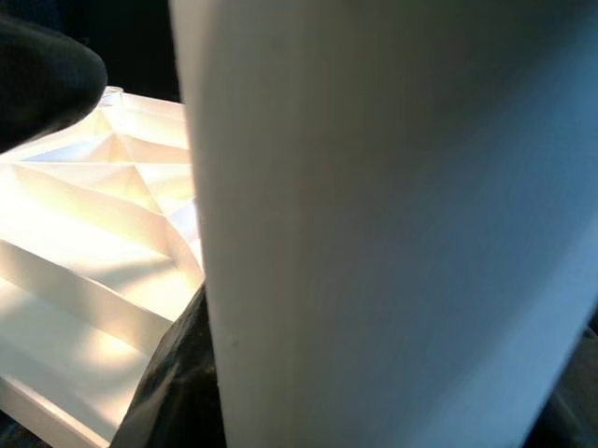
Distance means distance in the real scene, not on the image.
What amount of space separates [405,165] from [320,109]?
0.01 m

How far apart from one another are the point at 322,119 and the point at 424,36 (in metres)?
0.01

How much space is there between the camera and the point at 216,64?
0.05 metres

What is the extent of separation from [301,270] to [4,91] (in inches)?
3.56

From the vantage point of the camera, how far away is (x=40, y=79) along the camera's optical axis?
0.09 m

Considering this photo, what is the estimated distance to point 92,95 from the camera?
4.07 inches

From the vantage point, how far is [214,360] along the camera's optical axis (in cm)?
6.1

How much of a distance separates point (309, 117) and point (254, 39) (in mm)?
11

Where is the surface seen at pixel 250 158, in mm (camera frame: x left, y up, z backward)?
(6, 8, -49)

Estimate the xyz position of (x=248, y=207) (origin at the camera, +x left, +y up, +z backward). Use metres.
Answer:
(0.007, 0.002, -0.051)

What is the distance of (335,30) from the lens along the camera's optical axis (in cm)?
4.1

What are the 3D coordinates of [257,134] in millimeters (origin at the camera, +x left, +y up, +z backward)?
(5, 11, -47)

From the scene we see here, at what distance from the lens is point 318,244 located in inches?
1.93

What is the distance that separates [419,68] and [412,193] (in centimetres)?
1.4

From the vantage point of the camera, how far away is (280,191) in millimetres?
48

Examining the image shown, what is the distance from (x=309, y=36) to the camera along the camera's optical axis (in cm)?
4.2

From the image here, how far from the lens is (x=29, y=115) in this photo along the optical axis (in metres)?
0.10

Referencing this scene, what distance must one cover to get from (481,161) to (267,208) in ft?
0.09
